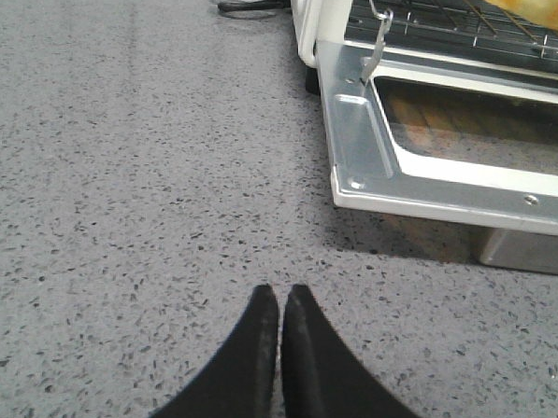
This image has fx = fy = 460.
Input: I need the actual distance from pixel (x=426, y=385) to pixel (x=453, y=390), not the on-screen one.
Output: 0.9 centimetres
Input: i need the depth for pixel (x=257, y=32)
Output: 42.7 centimetres
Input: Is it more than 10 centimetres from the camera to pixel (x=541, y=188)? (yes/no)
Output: yes
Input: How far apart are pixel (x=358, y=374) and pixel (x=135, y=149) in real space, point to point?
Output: 19.7 centimetres
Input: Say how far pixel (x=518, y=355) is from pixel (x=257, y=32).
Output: 35.4 centimetres
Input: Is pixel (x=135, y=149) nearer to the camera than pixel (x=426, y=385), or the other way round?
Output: pixel (x=426, y=385)
